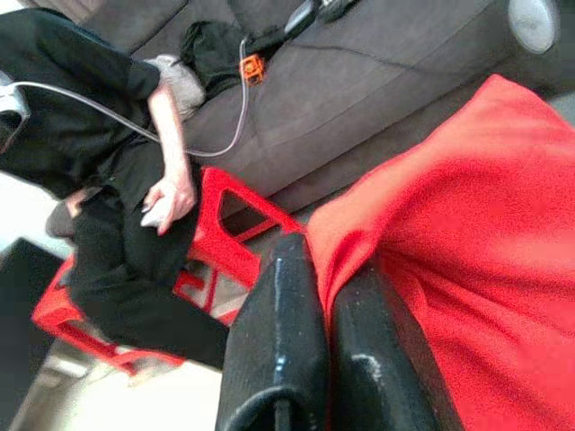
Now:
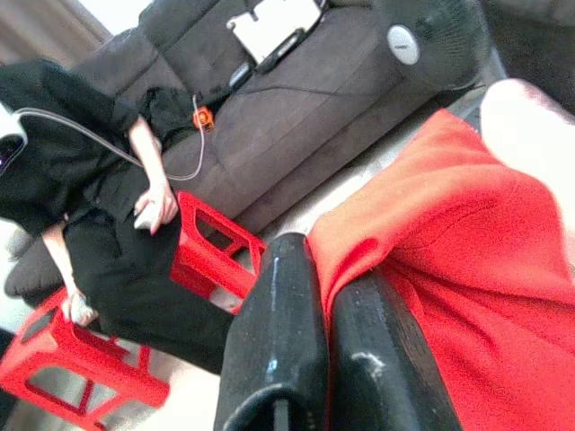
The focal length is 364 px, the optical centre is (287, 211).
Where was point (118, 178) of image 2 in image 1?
[134, 154]
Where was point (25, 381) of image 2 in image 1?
[61, 324]
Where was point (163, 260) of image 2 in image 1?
[172, 262]
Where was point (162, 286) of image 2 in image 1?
[161, 301]
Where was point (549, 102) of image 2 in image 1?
out of view
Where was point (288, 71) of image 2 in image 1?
[359, 25]
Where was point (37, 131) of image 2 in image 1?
[39, 102]
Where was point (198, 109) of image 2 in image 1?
[244, 58]
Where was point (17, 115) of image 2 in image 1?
[12, 86]
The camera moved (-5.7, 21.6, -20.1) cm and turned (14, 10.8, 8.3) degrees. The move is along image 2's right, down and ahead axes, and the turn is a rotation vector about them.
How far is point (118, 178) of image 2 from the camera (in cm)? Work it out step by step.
In image 1: (134, 154)
Lens distortion: small
Corrected for the turn = (134, 154) rotated by (-14, -10.8, -8.3) degrees = (44, 273)
Shift in y = 273 − 178 = 95 px
Pixels from centre = 273 − 211 = 62 px
Depth = (focal length × move down − pixels from centre × move ahead) ÷ shift = (364 × 21.6 − 62 × (-20.1)) ÷ 95 = (7862.4 − (-1246.2)) ÷ 95 = 9108.6 ÷ 95 = 95.9 cm
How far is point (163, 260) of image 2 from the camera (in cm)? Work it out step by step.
In image 1: (172, 262)
Lens distortion: small
Corrected for the turn = (172, 262) rotated by (-14, -10.8, -8.3) degrees = (95, 392)
Shift in y = 392 − 260 = 132 px
Pixels from centre = 392 − 211 = 181 px
Depth = (focal length × move down − pixels from centre × move ahead) ÷ shift = (364 × 21.6 − 181 × (-20.1)) ÷ 132 = (7862.4 − (-3638.1)) ÷ 132 = 11500.5 ÷ 132 = 87.1 cm
